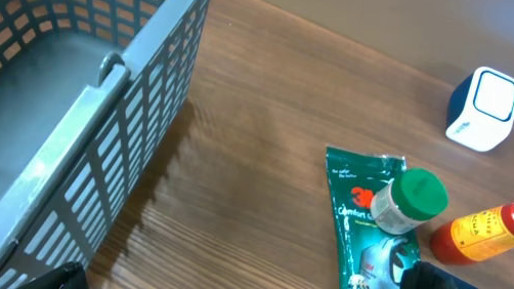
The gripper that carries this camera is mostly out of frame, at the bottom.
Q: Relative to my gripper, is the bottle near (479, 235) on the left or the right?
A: Right.
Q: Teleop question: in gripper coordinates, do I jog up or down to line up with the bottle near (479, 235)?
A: Down.
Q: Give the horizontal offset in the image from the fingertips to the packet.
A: Right: 17.2 centimeters.
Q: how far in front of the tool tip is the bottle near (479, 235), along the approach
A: 26.1 centimeters.
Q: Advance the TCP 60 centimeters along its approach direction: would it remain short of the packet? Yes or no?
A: No.
